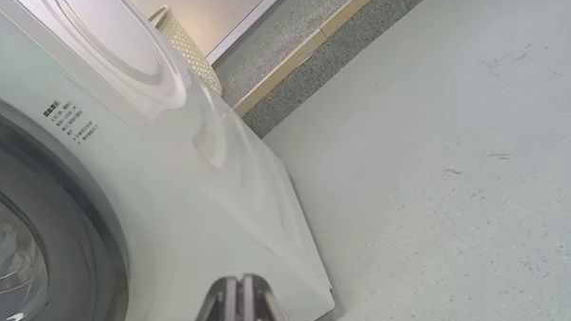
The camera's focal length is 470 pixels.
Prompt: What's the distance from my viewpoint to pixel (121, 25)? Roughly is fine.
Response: Roughly 67 centimetres

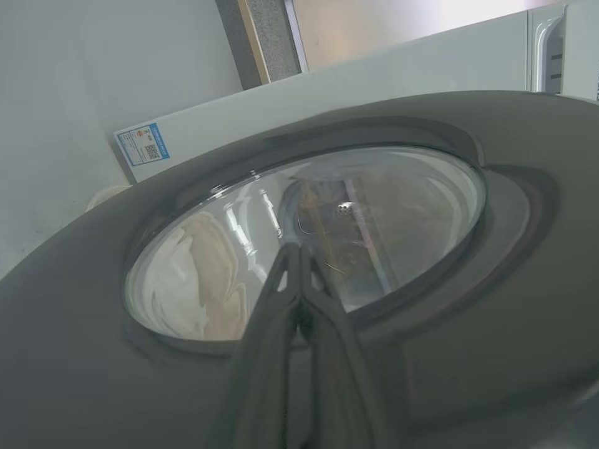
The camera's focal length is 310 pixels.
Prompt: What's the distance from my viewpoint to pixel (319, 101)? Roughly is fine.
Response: Roughly 43 centimetres

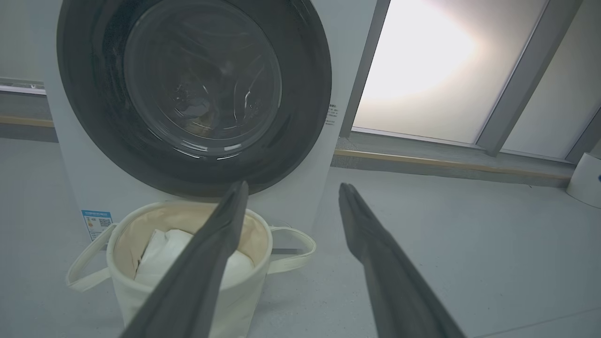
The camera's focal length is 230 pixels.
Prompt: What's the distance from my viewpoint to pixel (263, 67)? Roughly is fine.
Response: Roughly 46 centimetres

